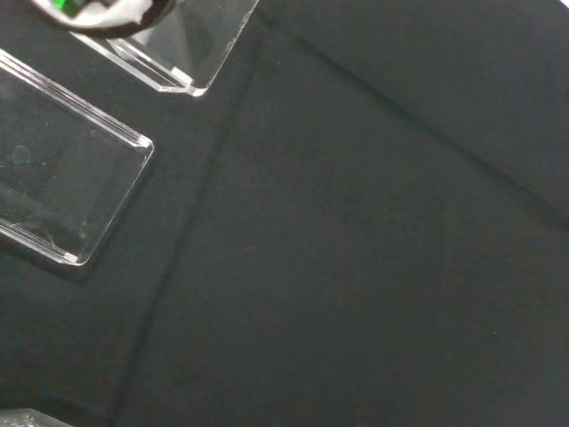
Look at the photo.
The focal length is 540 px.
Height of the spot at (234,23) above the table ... 7 in
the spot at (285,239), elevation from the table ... 0 in
